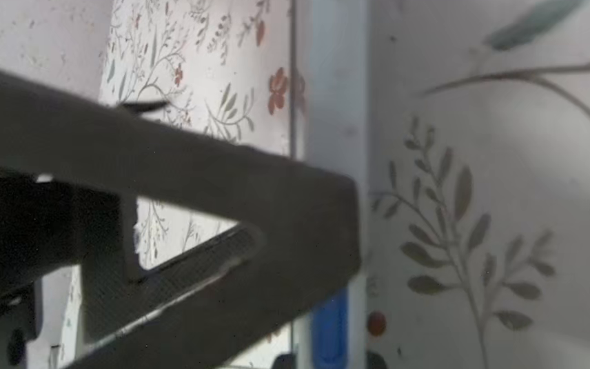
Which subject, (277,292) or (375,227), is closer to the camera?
(277,292)

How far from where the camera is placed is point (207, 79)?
0.242 m

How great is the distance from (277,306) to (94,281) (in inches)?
3.91

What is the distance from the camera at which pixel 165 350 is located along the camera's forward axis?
2.68 inches

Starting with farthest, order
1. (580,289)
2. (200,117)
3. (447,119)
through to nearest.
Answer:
1. (200,117)
2. (447,119)
3. (580,289)

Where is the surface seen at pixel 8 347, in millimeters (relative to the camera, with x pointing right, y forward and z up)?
(-64, 116, -33)

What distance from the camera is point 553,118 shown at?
0.281 feet

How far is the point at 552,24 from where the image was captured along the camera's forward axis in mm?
85

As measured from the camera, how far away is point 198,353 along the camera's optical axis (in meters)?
0.069

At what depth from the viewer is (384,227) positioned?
126 mm

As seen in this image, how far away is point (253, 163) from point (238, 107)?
0.145 m

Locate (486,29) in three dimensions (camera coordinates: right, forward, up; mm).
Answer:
(44, 98, 33)

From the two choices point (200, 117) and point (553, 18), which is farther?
point (200, 117)

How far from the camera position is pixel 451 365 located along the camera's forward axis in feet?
0.349

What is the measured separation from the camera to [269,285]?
0.233ft

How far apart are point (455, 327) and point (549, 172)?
1.55 inches

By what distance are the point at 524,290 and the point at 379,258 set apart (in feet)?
0.140

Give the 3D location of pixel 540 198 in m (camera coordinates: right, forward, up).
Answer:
(0.048, 0.088, -0.002)

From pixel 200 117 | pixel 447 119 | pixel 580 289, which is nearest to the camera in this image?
pixel 580 289

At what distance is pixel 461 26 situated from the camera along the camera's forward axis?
104 mm

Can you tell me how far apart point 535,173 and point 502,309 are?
1.06 inches

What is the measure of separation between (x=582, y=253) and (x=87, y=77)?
23.13 inches

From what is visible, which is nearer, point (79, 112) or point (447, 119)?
point (79, 112)
